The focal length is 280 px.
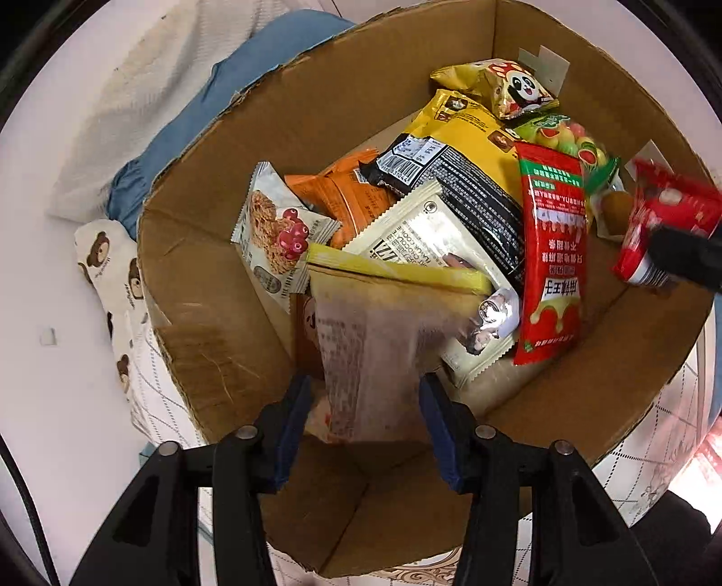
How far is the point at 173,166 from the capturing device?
0.128m

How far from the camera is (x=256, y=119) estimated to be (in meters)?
0.137

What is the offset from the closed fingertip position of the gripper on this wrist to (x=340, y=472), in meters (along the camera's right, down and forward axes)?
(-0.014, 0.079, 0.033)

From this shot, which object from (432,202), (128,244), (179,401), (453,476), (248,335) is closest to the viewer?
(453,476)

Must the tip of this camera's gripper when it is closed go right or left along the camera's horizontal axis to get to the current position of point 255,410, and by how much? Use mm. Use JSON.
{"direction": "left", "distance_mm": 62}

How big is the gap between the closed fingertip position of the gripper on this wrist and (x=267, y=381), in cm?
7.5

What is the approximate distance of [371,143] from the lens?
0.677 ft

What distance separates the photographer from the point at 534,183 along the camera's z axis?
4.81 inches

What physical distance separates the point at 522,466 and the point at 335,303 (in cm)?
9.7

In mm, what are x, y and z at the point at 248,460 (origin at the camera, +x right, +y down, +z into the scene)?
(-32, 43, 65)

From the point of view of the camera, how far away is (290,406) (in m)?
0.091

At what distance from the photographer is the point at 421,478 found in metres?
0.141

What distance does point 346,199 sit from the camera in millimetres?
170

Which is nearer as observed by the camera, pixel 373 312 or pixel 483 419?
pixel 373 312

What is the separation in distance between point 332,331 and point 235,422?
0.075 meters

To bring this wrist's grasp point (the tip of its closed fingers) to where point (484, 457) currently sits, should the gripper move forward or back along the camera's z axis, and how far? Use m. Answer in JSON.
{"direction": "back", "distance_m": 0.064}

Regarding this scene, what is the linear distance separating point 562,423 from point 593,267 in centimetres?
12.9

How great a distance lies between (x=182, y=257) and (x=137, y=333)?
90.3cm

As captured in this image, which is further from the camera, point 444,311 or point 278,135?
point 278,135

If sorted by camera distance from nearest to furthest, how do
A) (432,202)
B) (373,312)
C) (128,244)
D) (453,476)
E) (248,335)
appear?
(453,476) < (373,312) < (432,202) < (248,335) < (128,244)

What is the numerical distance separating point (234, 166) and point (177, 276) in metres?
0.084

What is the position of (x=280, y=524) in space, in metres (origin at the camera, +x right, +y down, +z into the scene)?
(-0.039, 0.106, 0.099)

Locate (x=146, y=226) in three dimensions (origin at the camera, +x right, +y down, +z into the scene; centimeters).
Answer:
(-14.3, -5.3, 13.8)

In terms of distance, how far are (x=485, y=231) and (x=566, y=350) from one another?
99mm

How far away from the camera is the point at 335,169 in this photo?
19.3 centimetres

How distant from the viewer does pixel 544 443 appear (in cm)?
9.3
